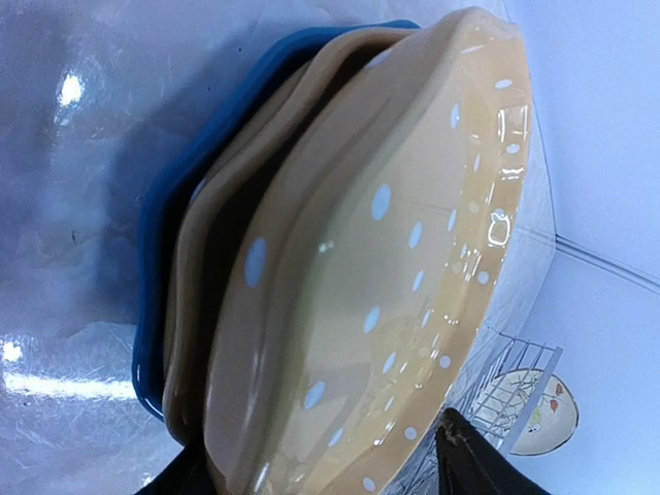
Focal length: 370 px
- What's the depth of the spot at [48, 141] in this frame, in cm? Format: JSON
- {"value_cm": 6.9}
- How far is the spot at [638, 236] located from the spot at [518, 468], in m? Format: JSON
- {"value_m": 0.661}
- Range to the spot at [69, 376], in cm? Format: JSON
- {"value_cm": 9.1}
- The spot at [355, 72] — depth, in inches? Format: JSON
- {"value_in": 3.0}
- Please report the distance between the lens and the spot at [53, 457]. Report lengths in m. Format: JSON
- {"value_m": 0.091}
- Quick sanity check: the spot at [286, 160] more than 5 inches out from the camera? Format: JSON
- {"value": false}
